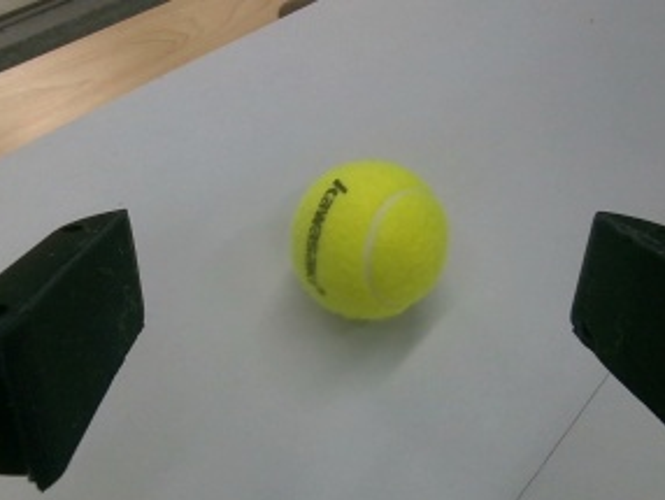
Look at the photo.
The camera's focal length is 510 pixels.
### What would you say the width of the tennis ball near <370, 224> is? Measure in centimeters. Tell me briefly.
For the tennis ball near <370, 224>, the width is 6.0 centimeters.

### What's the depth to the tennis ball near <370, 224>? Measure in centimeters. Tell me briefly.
Measured from the camera, the tennis ball near <370, 224> is 18.4 centimeters away.

